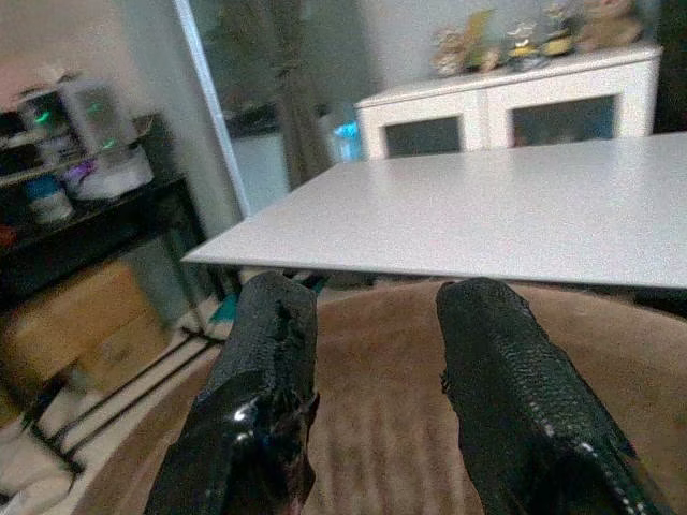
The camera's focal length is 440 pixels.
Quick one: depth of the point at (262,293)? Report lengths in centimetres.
8.3 cm
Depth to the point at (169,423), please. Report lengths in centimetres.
51.6 cm
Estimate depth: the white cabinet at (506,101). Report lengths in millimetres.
1079 mm
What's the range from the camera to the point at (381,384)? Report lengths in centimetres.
50.5 cm
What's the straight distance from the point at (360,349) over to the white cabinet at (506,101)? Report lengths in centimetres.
83.7 cm
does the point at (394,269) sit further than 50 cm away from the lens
yes
